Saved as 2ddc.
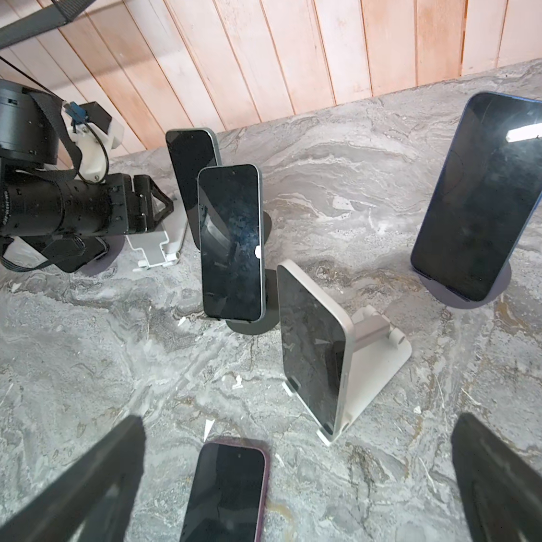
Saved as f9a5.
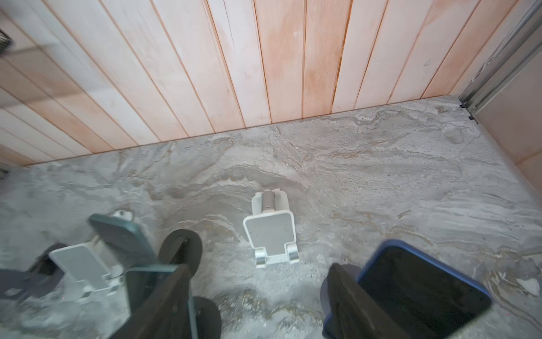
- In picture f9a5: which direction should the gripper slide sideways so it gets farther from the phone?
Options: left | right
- left
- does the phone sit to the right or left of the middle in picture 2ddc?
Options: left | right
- right
